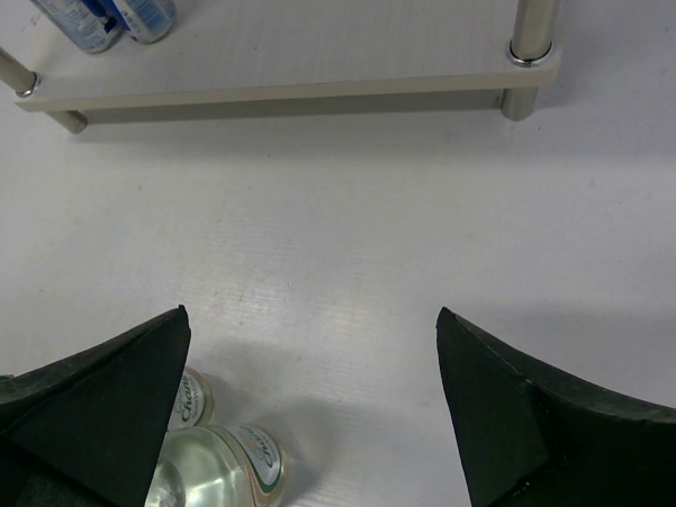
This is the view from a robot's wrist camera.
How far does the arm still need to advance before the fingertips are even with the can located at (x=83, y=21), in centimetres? 33.6
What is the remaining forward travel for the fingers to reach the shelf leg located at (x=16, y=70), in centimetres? 32.4
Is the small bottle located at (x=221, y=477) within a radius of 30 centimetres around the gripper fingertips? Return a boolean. true
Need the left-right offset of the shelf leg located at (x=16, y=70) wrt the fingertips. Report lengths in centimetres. left: 29.0
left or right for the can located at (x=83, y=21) left
